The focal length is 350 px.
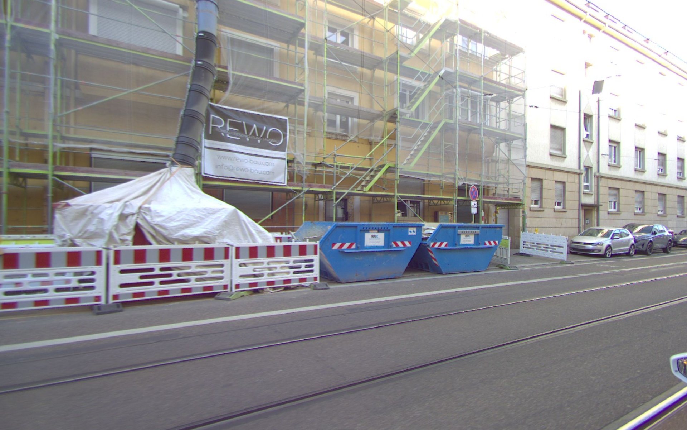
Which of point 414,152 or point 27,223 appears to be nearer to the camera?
point 27,223

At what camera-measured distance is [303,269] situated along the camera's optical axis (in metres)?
10.6

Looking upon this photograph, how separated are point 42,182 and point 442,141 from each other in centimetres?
1457

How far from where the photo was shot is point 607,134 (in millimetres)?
25043

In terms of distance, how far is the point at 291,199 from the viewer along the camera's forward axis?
12.8 meters

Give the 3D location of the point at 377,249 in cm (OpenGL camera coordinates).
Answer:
(87, -84, -973)

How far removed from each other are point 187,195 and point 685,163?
142ft

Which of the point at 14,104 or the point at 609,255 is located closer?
the point at 14,104

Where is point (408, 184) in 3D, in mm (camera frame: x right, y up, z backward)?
(2794, 1443, -15728)

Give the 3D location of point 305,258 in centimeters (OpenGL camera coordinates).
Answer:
(-121, -119, -1056)

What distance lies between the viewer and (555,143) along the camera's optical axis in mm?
22085

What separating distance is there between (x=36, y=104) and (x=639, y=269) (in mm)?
17906

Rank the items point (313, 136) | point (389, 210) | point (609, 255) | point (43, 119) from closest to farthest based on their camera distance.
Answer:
point (43, 119)
point (313, 136)
point (389, 210)
point (609, 255)

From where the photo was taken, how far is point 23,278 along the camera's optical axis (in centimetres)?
689

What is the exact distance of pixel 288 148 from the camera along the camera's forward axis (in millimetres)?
12700

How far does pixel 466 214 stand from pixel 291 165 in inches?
382

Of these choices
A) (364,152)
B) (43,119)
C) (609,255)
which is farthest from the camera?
(609,255)

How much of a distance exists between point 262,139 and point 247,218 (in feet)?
9.39

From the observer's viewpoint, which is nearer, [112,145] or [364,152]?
[112,145]

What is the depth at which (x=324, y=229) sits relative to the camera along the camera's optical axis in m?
10.8

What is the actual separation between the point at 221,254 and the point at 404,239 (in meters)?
5.21

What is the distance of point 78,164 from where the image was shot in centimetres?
957

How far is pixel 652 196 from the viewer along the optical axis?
95.0ft
